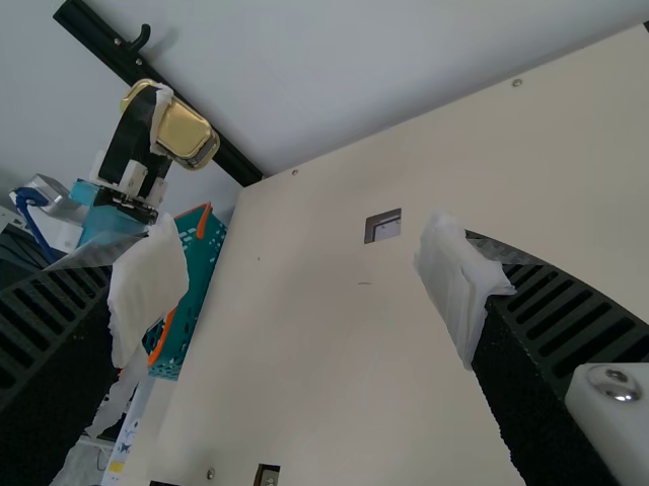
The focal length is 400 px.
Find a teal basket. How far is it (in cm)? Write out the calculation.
Pixel: (201, 232)
Edge pixels: (160, 376), (206, 203)
Size in the image = √((206 - 160)² + (376 - 203)²) = 179 px
Real size ≈ 36.9 cm
Distance = focal length × real size / size in the image = 400 × 36.9 / 179 = 82.5 cm
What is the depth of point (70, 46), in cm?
73.0
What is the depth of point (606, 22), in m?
0.57
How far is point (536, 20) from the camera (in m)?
0.59
